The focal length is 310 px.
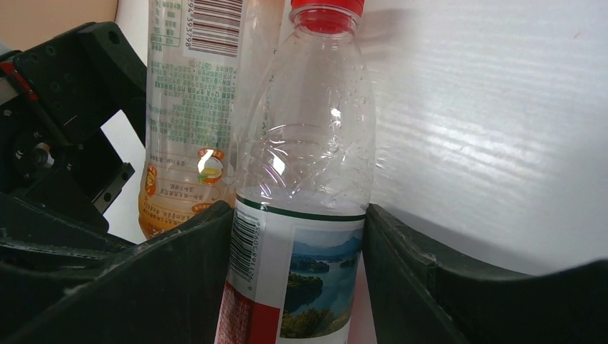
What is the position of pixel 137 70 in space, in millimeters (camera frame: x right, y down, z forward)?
(-103, -63, 193)

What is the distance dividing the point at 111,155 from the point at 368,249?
188 mm

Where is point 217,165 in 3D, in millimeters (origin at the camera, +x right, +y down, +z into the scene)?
(-42, -3, 155)

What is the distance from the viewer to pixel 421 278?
0.246 ft

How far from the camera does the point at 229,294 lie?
12.9 centimetres

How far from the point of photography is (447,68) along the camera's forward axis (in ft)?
0.450

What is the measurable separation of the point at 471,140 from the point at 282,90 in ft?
0.268

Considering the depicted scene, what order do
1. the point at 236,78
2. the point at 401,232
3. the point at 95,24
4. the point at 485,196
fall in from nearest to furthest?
the point at 401,232, the point at 485,196, the point at 236,78, the point at 95,24

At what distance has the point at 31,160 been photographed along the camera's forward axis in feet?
0.533

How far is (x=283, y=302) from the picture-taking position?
11.8 cm

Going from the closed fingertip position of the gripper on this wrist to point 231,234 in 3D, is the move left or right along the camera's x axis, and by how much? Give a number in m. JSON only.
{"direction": "left", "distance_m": 0.028}

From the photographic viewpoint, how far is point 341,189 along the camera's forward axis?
119 millimetres

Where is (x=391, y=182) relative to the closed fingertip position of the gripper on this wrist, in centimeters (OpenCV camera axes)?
(4.6, -1.3, 0.2)

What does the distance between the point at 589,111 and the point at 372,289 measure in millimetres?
101

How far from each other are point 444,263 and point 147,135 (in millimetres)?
146

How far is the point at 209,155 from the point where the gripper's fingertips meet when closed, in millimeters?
50

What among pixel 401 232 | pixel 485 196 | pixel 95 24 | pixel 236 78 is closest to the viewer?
pixel 401 232

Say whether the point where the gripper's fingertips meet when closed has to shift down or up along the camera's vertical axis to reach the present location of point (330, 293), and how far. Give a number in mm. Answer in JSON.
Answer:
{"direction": "down", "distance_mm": 30}

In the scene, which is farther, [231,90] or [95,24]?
[95,24]

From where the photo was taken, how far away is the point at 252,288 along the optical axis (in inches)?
4.75

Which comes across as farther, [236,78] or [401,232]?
[236,78]

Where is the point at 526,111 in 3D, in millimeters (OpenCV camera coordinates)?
(87, -23, 118)

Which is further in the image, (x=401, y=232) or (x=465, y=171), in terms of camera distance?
(x=465, y=171)

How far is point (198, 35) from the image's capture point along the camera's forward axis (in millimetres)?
140

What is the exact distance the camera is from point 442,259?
0.264ft

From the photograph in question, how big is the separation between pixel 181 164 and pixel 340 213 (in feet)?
0.277

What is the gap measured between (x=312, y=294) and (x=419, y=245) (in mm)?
48
